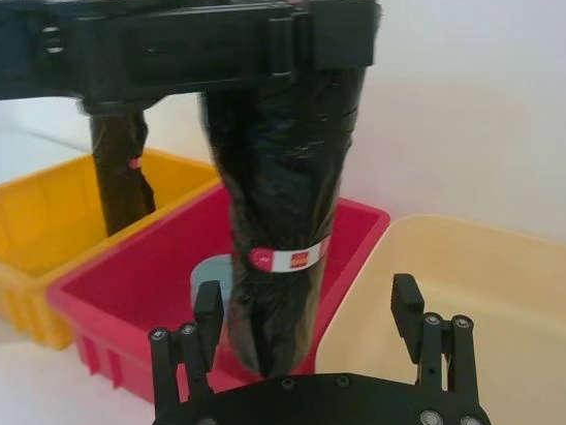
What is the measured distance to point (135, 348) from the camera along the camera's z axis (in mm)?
234

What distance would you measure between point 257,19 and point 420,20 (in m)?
0.319

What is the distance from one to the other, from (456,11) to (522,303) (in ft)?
0.897

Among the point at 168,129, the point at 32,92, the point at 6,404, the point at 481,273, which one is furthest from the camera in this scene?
the point at 168,129

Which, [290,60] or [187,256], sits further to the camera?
[187,256]

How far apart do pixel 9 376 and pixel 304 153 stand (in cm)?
29.7

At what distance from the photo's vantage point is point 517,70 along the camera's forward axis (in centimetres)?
34.7

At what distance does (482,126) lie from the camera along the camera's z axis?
14.98 inches

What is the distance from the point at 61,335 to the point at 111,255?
0.232ft

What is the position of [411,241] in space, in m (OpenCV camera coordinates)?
(0.122, 0.027, 0.383)

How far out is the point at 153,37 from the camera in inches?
4.11

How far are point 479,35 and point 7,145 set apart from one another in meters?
0.704

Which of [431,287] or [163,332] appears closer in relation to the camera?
[163,332]

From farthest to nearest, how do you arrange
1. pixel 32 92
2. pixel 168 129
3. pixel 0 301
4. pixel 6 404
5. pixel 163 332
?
pixel 168 129 > pixel 0 301 > pixel 6 404 > pixel 163 332 > pixel 32 92

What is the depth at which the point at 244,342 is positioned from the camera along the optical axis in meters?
0.172

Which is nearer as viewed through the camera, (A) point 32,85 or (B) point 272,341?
(A) point 32,85

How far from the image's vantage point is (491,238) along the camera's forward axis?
1.184 feet

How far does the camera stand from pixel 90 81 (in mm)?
107

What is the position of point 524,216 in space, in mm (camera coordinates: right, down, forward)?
(240, 4, 395)

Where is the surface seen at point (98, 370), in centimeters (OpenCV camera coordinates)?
(-13.5, 11.5, 30.0)

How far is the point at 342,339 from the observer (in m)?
0.281

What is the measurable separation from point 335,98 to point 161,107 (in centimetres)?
47.0

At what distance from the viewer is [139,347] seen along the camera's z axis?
0.770 feet
